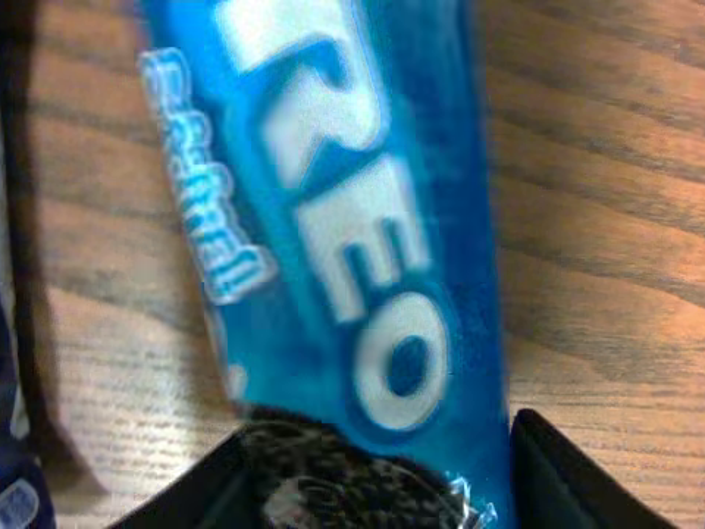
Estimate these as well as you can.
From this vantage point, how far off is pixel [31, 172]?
93 mm.
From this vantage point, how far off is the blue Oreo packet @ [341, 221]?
62 mm.
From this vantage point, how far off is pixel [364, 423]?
65 mm.
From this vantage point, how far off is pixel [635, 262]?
100 mm.
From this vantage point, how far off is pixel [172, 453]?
105 mm.
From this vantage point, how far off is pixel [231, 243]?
64 mm.
